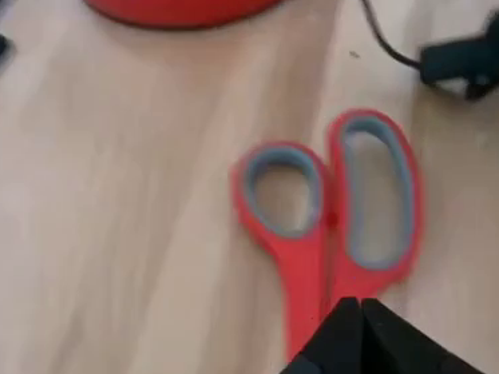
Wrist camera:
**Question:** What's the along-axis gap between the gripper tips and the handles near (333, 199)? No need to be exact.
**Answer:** 3 in ahead.

